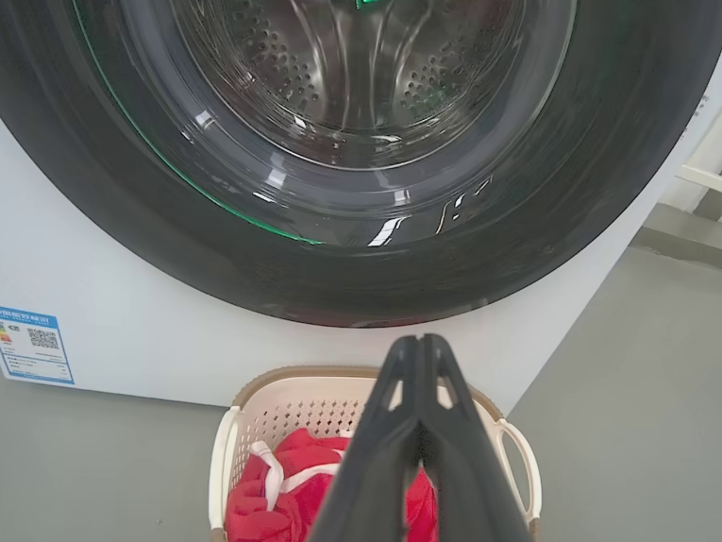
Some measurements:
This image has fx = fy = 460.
lens-to-spot at [151, 112] distance (mm): 352
farther target (the spot at [285, 220], the spot at [82, 127]): spot at [285, 220]
camera proximity the spot at [599, 141] vs the spot at [327, 159]: spot at [599, 141]
measured distance the spot at [327, 159] to the spot at [97, 54] (mm): 178
depth reading for the spot at [552, 151] (mm): 334
the spot at [97, 54] z distance from camera (mm): 322
distance between the spot at [285, 220] and the spot at [552, 151] (mm): 222
